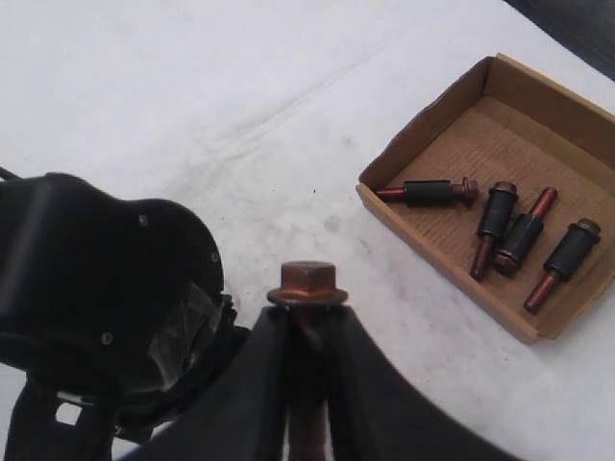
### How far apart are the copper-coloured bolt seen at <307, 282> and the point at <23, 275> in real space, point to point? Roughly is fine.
Approx. 8 centimetres

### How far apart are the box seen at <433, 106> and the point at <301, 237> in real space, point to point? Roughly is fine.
Approx. 14 centimetres

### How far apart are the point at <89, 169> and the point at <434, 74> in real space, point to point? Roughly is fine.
Approx. 33 centimetres

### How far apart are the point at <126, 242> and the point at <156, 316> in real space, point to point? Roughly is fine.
Approx. 3 centimetres

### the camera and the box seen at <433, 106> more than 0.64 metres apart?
No

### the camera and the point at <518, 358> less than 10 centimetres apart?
No

